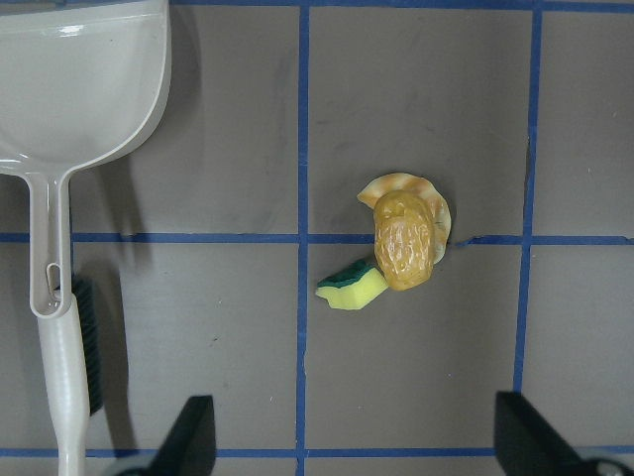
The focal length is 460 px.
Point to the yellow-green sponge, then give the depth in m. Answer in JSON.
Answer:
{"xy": [353, 287], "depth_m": 0.439}

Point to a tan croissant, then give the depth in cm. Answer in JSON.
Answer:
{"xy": [396, 185], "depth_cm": 45.9}

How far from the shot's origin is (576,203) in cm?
48.3

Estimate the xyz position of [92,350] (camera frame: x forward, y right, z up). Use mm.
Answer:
(484, -237, -117)

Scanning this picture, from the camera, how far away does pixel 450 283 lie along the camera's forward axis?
491 millimetres

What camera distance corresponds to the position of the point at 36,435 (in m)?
0.499

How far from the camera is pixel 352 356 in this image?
1.631ft

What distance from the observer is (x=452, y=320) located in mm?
495

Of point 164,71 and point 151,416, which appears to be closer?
point 164,71

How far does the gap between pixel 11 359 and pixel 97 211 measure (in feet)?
0.612

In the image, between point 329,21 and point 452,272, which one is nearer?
point 329,21

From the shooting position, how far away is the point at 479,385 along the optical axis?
1.654ft

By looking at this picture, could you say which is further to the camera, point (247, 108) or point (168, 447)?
point (247, 108)

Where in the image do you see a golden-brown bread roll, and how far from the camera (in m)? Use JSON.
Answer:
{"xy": [404, 243], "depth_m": 0.415}

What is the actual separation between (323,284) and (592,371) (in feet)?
1.033

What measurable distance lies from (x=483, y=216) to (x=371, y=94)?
0.564 ft

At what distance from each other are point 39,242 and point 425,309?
37.9cm

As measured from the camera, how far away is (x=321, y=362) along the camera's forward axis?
0.497 meters

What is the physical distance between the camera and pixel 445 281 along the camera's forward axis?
490 millimetres

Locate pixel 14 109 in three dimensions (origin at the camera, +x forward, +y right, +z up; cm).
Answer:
(45.7, -30.3, 13.0)
